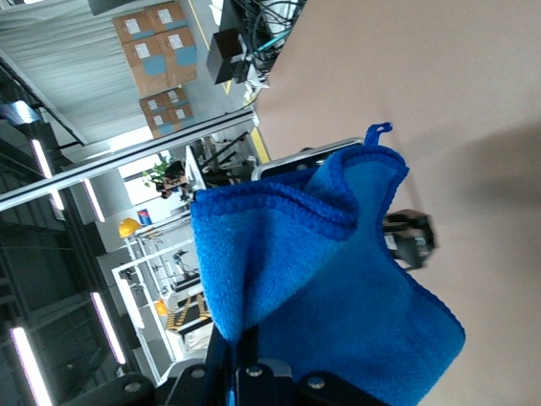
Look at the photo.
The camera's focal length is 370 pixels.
- Estimate how far the spot at (375, 22) lies from the spot at (480, 318) in the physical scene. Measure in centimetres.
- about 51.9 centimeters
- Can you tell me which is farther away, the spot at (482, 21) or the towel at (334, 282)?
- the spot at (482, 21)
- Could you estimate how far the spot at (480, 318) is from the camera, in centimetres?
- about 62.7 centimeters
- Where along the depth axis is the spot at (375, 22), counting from the camera, in centimetres?
- about 59.8 centimeters
- In this picture, how far from the camera is the spot at (286, 125), in centimetres?
- about 109.4 centimeters
- Distance of the spot at (320, 181) from camera < 30 centimeters? Answer yes or no.
- yes
- Say the depth of the spot at (282, 326). Measure in centimetres.
- about 16.3 centimeters
